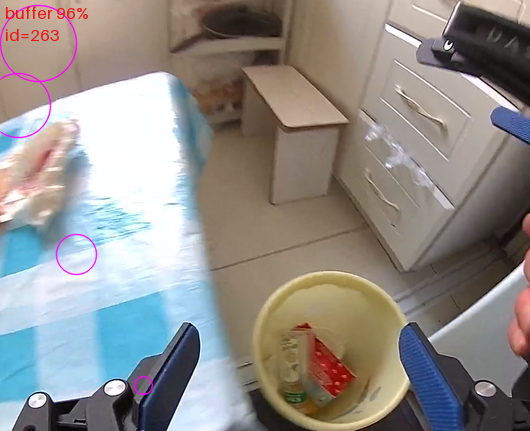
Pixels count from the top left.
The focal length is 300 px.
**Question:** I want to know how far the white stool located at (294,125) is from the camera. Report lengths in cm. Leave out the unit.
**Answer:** 66.1

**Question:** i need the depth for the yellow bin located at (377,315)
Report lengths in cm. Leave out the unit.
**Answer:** 40.4

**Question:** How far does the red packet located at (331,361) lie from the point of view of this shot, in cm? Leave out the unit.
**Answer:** 48.5

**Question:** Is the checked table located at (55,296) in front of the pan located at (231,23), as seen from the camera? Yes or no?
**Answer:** yes

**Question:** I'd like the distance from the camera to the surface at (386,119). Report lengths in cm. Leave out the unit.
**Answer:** 58.4

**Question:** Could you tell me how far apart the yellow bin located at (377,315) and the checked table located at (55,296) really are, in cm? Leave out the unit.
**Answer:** 40.5

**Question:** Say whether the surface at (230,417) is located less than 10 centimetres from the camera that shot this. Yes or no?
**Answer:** no

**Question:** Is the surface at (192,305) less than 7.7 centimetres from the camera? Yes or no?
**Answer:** no

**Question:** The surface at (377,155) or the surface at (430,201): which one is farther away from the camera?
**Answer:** surface at (377,155)

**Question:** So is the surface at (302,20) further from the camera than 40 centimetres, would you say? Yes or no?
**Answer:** yes

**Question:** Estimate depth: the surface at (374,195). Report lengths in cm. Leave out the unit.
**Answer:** 67.8

